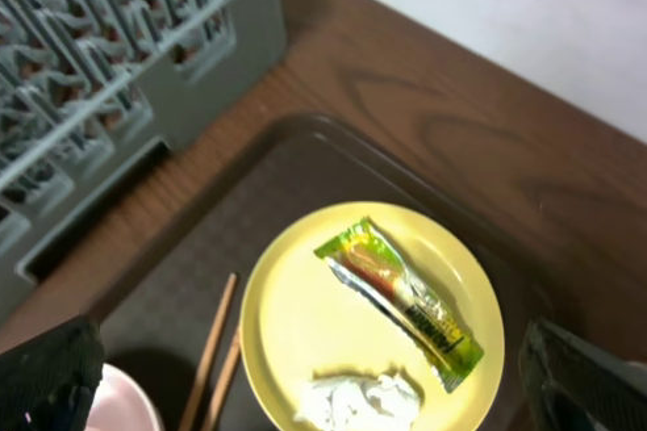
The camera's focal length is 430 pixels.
1. How far is the plate near (314,331) in front of your fingers, counting only the gripper's forward direction, in mm?
173 mm
2. Camera distance of the small white scrap near (350,405), in mm?
281 mm
3. Up or down, going by the wrist camera, to point the end effector at the small white scrap near (350,405)?
Down
4. Give the along-axis distance from the fingertip plane to the wrapper near (367,263). (in mm)
202 mm
5. Looking down from my wrist, is the small white scrap near (350,405) off to my left?
No
6. How far is the wrapper near (367,263) laterally from where the fingertips are, in mm?
Right by 45 mm
